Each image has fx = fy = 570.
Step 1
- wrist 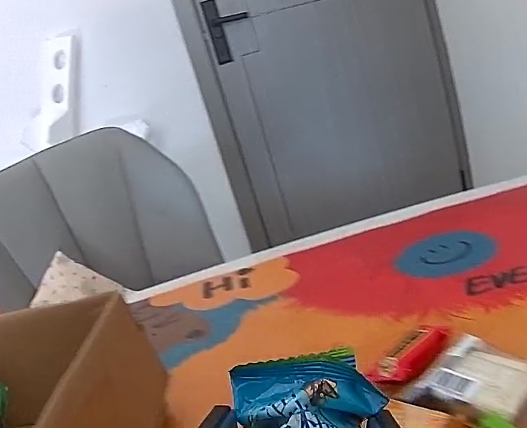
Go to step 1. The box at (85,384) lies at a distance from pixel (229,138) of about 173.8 cm.
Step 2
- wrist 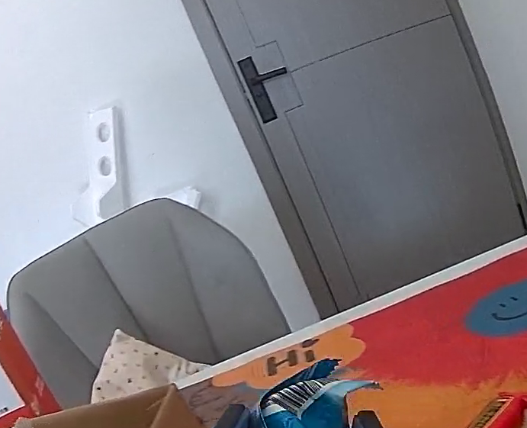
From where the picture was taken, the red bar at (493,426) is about 29.0 cm away.
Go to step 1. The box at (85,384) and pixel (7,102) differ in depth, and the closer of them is the box at (85,384).
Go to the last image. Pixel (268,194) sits 197.2 cm from the camera.
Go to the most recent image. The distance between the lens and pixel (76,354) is 92.4 cm.
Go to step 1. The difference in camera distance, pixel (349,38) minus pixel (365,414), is 178.1 cm.
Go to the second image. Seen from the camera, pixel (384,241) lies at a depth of 199.7 cm.
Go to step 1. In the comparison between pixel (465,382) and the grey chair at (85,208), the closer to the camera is pixel (465,382).
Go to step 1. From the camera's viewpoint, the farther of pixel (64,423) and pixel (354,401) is pixel (64,423).
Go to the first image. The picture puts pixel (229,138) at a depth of 198.1 cm.
